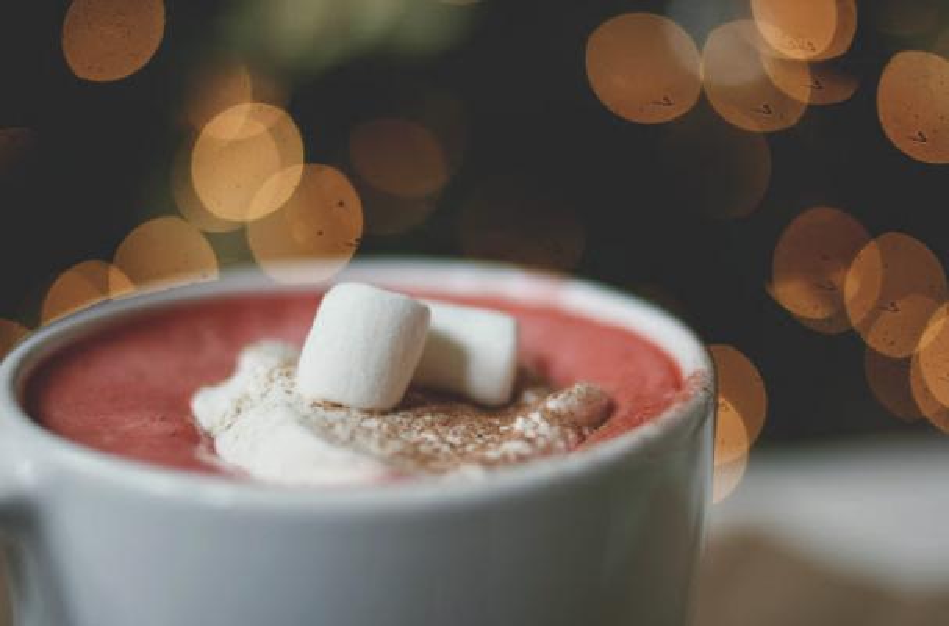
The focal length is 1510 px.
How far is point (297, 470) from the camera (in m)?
0.156
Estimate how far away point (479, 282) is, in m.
0.217
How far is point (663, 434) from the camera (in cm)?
15.6
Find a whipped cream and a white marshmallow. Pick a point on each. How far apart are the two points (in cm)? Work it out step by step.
Whipped cream: pixel (379, 438), depth ≈ 16.5 cm
White marshmallow: pixel (361, 348), depth ≈ 17.6 cm
Gap across the image ≈ 1.0 cm
Depth gap = 17.6 - 16.5 = 1.1 cm
Distance = √(gap across the image² + depth gap²) = √(1.0² + 1.1²) = 1.5 cm
